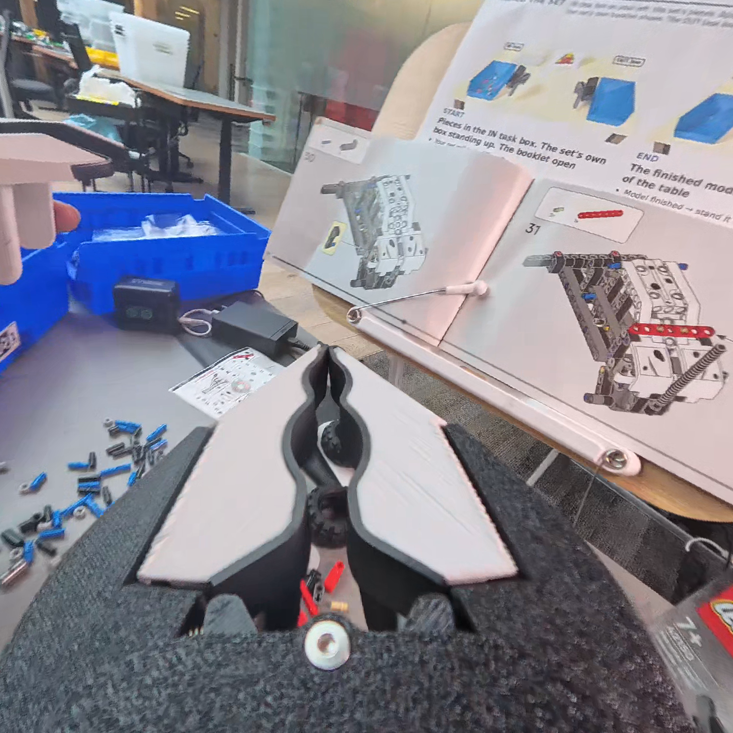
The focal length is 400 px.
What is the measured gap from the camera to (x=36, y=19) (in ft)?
14.985

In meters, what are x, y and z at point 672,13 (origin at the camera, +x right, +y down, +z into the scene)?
(0.173, -0.202, 0.260)

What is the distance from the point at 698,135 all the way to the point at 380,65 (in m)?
4.941

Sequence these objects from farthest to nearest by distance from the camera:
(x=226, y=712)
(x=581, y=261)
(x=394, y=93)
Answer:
(x=394, y=93)
(x=581, y=261)
(x=226, y=712)

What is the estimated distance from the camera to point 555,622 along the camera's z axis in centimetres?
5.9

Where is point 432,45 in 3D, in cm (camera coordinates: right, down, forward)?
(4.6, -24.2, 32.2)

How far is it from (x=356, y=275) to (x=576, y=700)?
0.296m

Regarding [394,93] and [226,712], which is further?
[394,93]

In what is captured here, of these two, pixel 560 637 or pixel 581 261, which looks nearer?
pixel 560 637

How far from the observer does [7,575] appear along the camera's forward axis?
0.759 ft

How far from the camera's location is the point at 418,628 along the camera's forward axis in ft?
0.182

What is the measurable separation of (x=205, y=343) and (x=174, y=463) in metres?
0.474

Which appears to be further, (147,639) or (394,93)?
(394,93)

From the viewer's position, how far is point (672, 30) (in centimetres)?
25.9

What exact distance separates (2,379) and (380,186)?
1.376ft

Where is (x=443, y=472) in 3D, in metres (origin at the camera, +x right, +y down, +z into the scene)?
(0.015, 0.022, 0.084)

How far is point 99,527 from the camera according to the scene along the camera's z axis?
0.215ft

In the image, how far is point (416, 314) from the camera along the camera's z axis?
29.0 cm

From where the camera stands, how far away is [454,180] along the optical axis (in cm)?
28.7

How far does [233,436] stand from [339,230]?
10.98 inches

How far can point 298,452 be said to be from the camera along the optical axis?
0.102 meters

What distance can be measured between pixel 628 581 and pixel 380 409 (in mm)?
395

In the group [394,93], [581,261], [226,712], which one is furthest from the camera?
[394,93]
